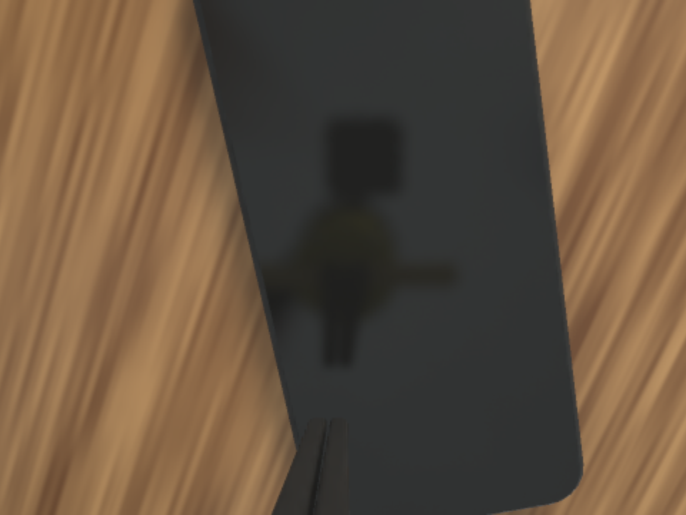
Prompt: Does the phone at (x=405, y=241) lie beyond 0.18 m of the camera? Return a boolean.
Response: False

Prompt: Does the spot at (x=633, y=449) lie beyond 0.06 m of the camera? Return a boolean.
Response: True

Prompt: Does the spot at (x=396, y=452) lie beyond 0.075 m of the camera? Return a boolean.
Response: True

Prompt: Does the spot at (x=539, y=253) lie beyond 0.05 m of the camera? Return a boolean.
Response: True

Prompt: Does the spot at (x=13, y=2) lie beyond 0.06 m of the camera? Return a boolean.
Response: True

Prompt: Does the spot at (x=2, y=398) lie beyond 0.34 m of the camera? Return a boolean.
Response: False

